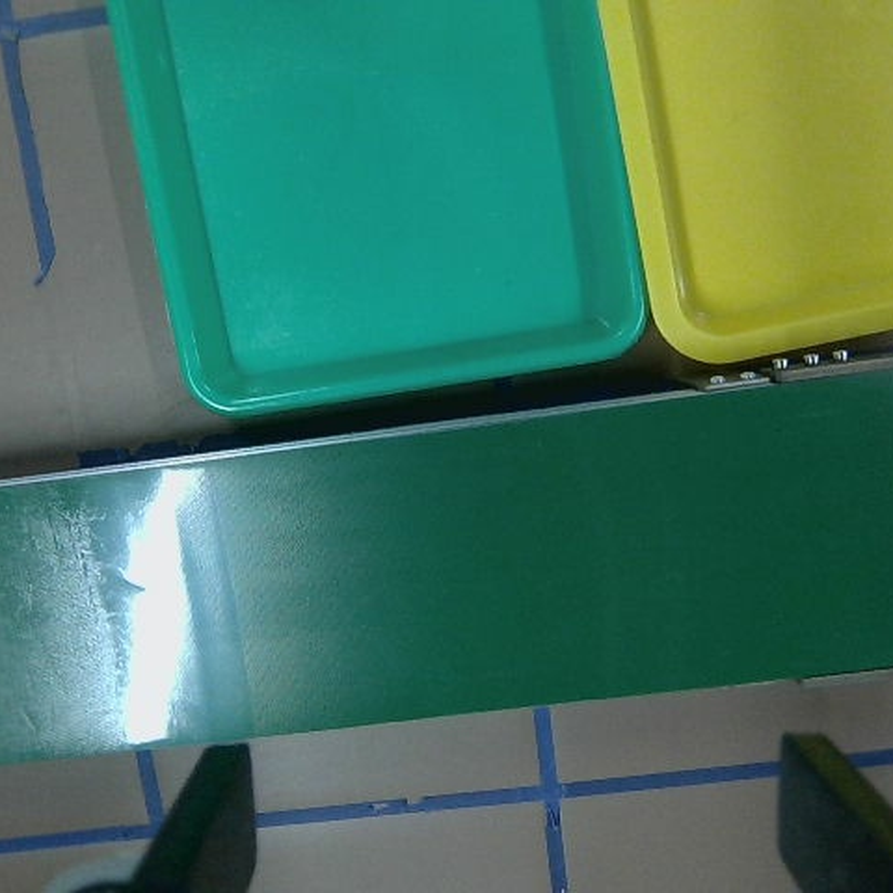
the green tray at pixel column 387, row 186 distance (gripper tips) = 0.37 m
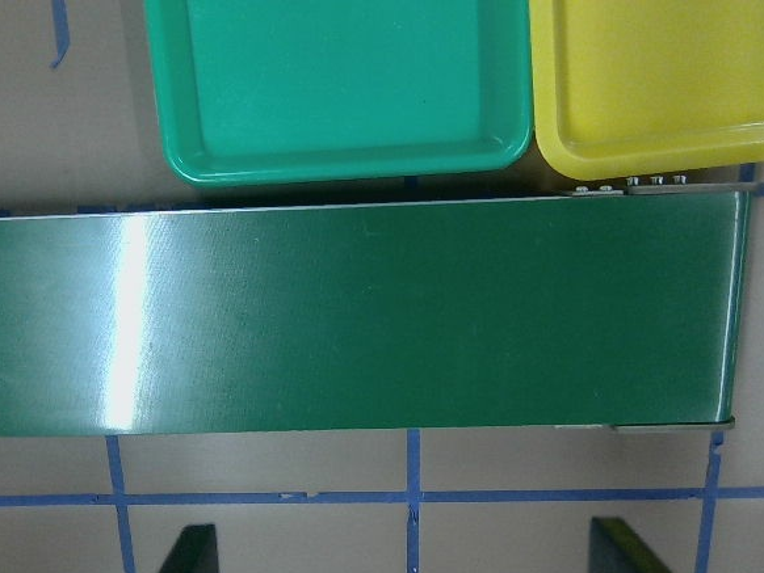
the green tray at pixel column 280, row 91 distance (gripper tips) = 0.35 m
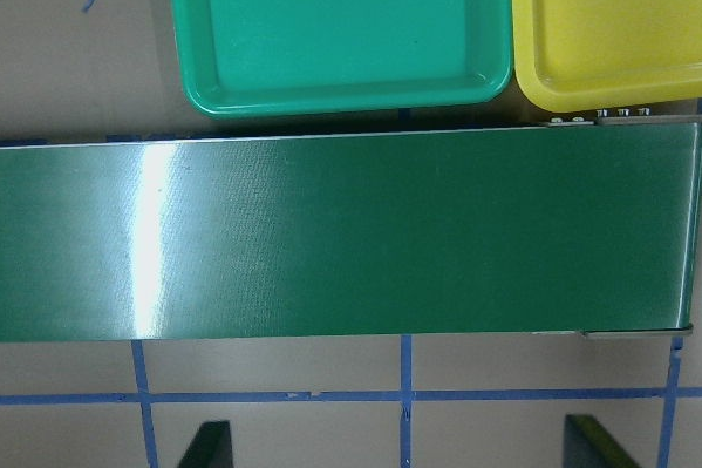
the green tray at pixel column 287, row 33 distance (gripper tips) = 0.35 m
